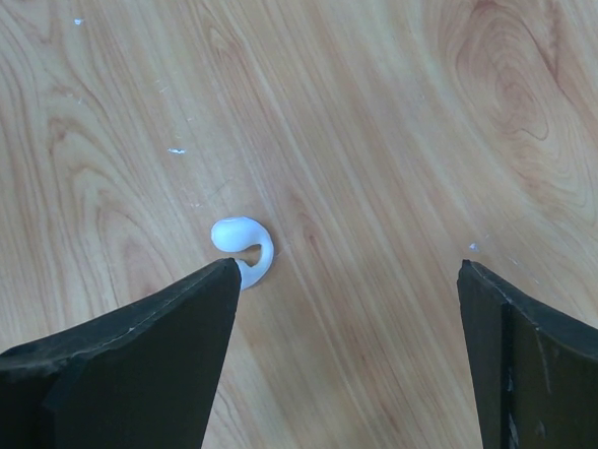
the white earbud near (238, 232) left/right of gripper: left
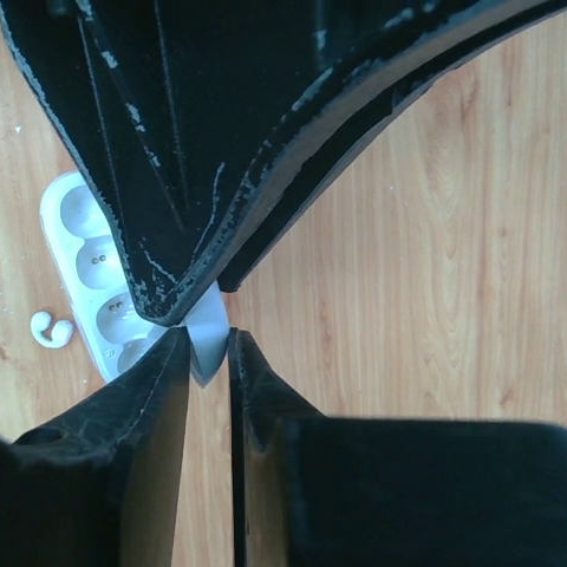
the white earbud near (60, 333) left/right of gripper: left
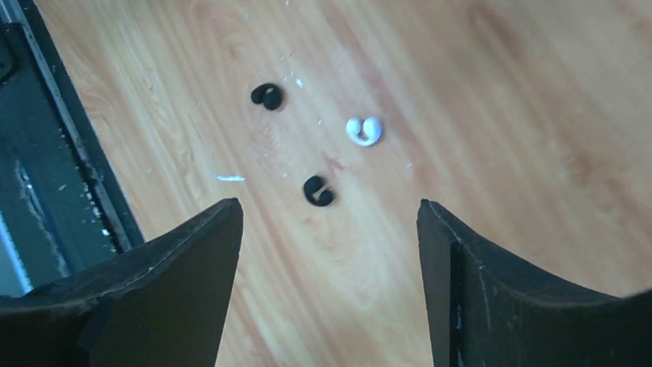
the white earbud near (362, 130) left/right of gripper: right
